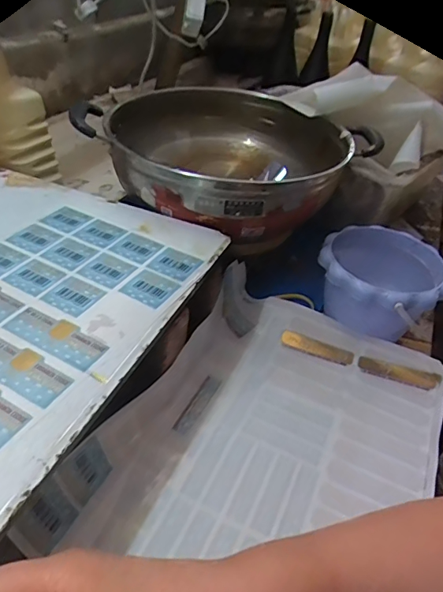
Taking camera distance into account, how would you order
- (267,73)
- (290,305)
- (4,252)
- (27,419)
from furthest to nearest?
(267,73) → (290,305) → (4,252) → (27,419)

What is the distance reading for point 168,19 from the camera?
42.21 inches

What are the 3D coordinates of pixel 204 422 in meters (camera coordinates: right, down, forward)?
(-0.018, 0.137, 0.506)

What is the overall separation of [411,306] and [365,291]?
5.3 centimetres

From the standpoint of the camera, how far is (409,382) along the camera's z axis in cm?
57.6

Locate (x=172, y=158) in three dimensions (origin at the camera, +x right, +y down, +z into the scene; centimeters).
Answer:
(-7.5, -21.0, 71.3)

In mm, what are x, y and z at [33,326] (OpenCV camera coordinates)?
(-167, 27, 415)

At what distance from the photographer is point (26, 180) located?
0.620 m

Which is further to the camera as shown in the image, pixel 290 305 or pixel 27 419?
pixel 290 305

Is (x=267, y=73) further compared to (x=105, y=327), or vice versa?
(x=267, y=73)

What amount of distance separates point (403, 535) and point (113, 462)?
0.856 ft

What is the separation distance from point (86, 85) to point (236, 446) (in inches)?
42.13

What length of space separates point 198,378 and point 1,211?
30.3 cm

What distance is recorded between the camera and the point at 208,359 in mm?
543

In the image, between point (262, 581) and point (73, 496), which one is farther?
point (73, 496)

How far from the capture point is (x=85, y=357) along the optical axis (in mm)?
390

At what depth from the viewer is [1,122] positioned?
636mm

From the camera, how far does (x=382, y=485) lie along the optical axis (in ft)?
1.540

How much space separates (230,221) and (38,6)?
759mm

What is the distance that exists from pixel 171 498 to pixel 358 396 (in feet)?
0.810

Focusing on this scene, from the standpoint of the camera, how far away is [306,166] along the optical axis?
2.354ft

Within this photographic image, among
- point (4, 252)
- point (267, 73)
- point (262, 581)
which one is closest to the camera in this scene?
point (262, 581)

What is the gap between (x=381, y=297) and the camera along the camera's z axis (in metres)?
0.530
